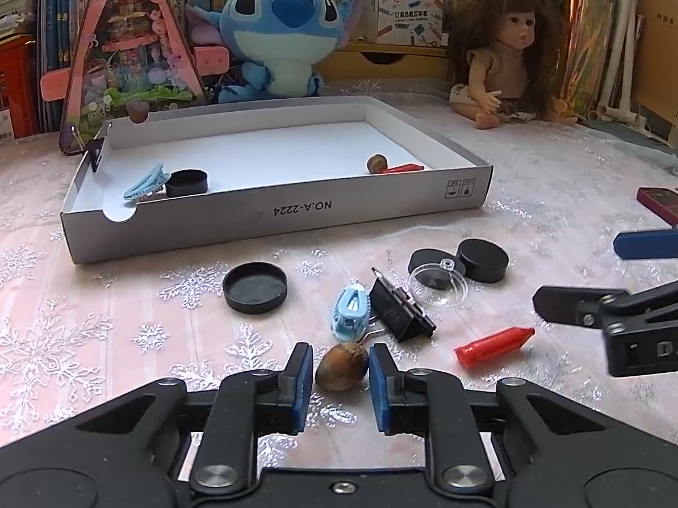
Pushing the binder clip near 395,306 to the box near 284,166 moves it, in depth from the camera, farther
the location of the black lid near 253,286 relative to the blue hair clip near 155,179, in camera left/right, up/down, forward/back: 0.091 metres right, 0.070 metres down and 0.070 metres back
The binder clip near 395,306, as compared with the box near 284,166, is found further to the right in the image.
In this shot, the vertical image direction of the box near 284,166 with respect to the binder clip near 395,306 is up.
